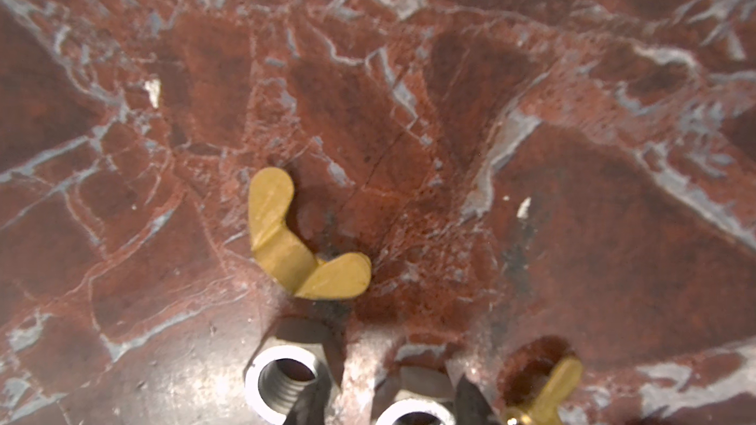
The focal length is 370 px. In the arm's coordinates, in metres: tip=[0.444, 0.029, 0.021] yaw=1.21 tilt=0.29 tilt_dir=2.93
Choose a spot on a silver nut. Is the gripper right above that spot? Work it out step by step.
Silver nut: at (297, 355)
Going straight down, the gripper lands at: (384, 362)
Error right in the picture: about -0.023 m
Error up in the picture: about 0.010 m
Picture right, in the arm's axes = (cos(yaw), sin(yaw)) = (cos(1.21), sin(1.21)) = (0.353, 0.936)
Picture up, in the arm's axes = (-sin(yaw), cos(yaw)) = (-0.936, 0.353)
Move = error right * picture right + error up * picture up = -0.023 * (0.353, 0.936) + 0.010 * (-0.936, 0.353) = (-0.017, -0.018) m
Goal = tip + move = (0.444, 0.029) + (-0.017, -0.018) = (0.427, 0.011) m
Length of the move = sqrt((-0.017)^2 + (-0.018)^2) = 0.025 m
Lined up (within 0.02 m)? 0.025 >= 0.02, so no
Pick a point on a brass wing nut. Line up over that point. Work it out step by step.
Brass wing nut: at (314, 279)
Going straight down, the gripper lands at: (384, 362)
Error right in the picture: about -0.018 m
Error up in the picture: about 0.028 m
Picture right, in the arm's axes = (cos(yaw), sin(yaw)) = (cos(1.21), sin(1.21)) = (0.353, 0.936)
Picture up, in the arm's axes = (-sin(yaw), cos(yaw)) = (-0.936, 0.353)
Move = error right * picture right + error up * picture up = -0.018 * (0.353, 0.936) + 0.028 * (-0.936, 0.353) = (-0.033, -0.007) m
Goal = tip + move = (0.444, 0.029) + (-0.033, -0.007) = (0.411, 0.022) m
Length of the move = sqrt((-0.033)^2 + (-0.007)^2) = 0.034 m
Lined up before the move (within 0.02 m)? 0.034 >= 0.02, so no
